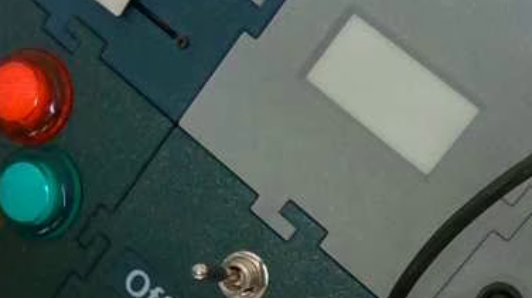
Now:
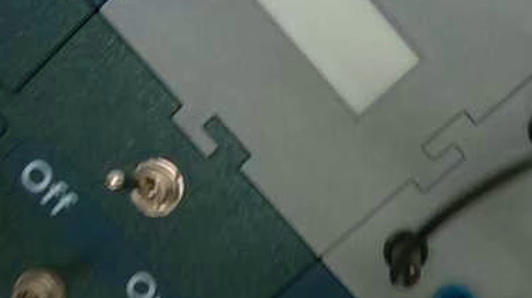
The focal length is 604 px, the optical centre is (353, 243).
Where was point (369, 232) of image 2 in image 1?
[458, 290]
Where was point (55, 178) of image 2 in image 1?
[153, 282]
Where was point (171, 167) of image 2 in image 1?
[255, 256]
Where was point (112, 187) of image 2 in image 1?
[198, 277]
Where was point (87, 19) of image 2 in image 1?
[168, 134]
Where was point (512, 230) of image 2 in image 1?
out of view
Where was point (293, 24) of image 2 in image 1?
[351, 101]
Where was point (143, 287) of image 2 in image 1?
out of view
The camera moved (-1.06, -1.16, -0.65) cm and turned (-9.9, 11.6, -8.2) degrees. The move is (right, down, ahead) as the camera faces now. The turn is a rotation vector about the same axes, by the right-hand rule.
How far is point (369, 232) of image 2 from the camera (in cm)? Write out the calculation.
In image 1: (458, 290)
Lens distortion: small
Corrected for the turn = (458, 290) rotated by (9.9, -11.6, 8.2) degrees = (335, 191)
Disparity in y = 191 − 232 = -41 px
Pixels from centre = 191 − 243 = -52 px
Depth = (focal length × move down − pixels from centre × move ahead) ÷ disparity = (604 × (-1.16) − (-52) × (-0.65)) ÷ (-41) = (-700.64 − 33.8) ÷ (-41) = -734.44 ÷ (-41) = 17.9 cm
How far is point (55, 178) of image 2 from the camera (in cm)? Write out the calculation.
In image 1: (153, 282)
Lens distortion: small
Corrected for the turn = (153, 282) rotated by (9.9, -11.6, 8.2) degrees = (7, 135)
Disparity in x = 7 − 55 = -48 px
Pixels from centre = 7 − 353 = -346 px
Depth = (focal length × move right − pixels from centre × move ahead) ÷ disparity = (604 × (-1.06) − (-346) × (-0.65)) ÷ (-48) = (-640.24 − 224.9) ÷ (-48) = -865.14 ÷ (-48) = 18.0 cm
